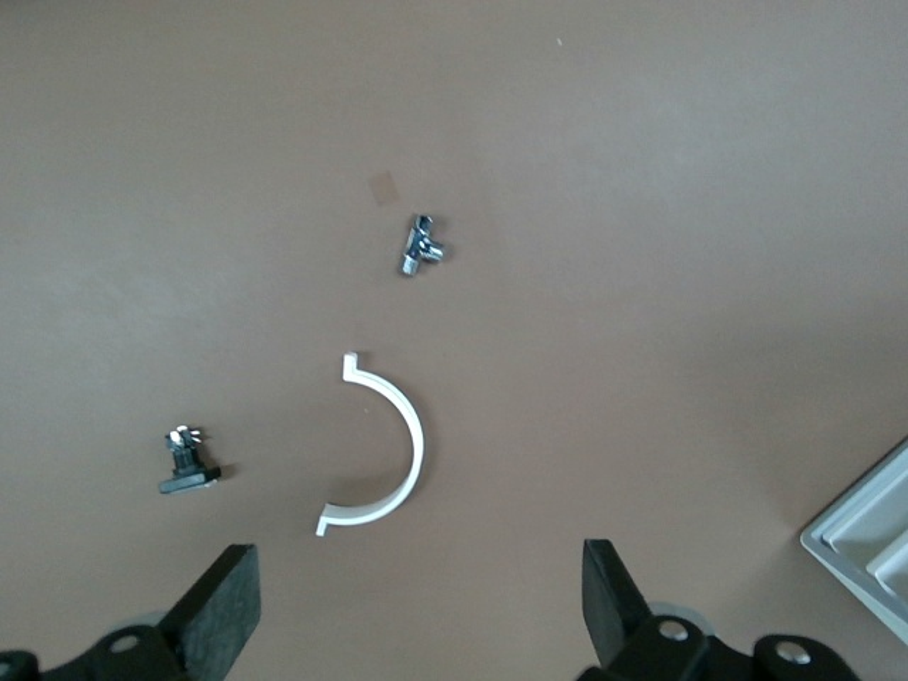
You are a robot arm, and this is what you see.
1. How far does the hand need to go straight ahead to be even with the white curved clip (mm)?
Around 398 mm to go.
2. How far is the white curved clip displaced sideways from the gripper fingers (mm)?
119 mm to the left, roughly.
